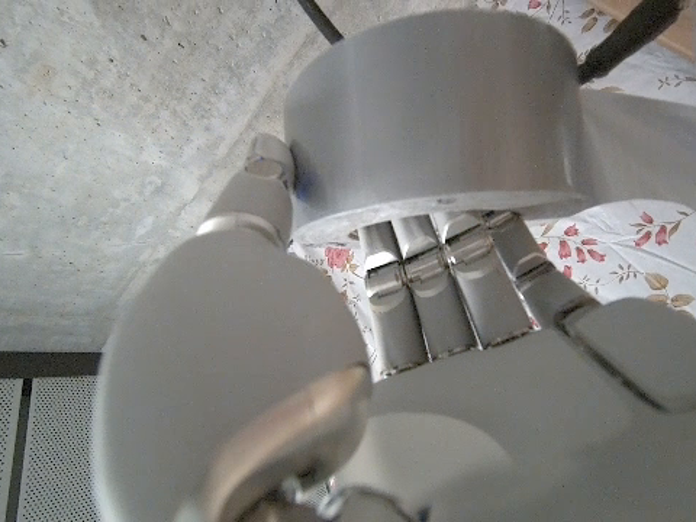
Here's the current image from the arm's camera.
Question: Give the depth of point (195, 26) relative to the camera. (in m)
Answer: 0.65

Question: What's the range from the camera to point (150, 167)? (in m)
Answer: 0.80

Question: depth of point (192, 94)
(in m)
Answer: 0.73

Question: Relative to the camera, is point (16, 425) nearer than point (138, 39)? (Y/N)
Answer: N

Question: Estimate depth: point (57, 312). (in m)
Answer: 0.98

Question: Guess how far point (163, 73) is from the lens. (in m)
Answer: 0.69

